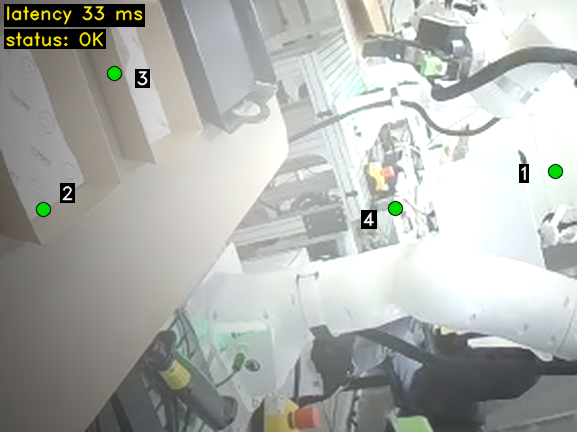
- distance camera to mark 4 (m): 2.88
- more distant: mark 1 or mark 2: mark 1
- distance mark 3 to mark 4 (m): 2.34
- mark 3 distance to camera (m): 0.61
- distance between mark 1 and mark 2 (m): 4.02
